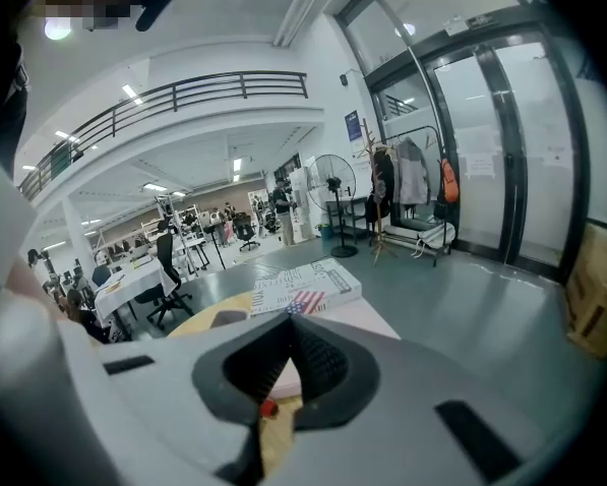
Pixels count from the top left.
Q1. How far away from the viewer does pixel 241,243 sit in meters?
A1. Around 4.73 meters

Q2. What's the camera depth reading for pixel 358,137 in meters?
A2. Around 2.09 meters

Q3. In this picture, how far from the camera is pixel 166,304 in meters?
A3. Around 1.41 meters

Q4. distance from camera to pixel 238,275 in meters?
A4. Around 2.39 meters

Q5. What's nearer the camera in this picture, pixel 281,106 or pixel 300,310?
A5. Pixel 300,310

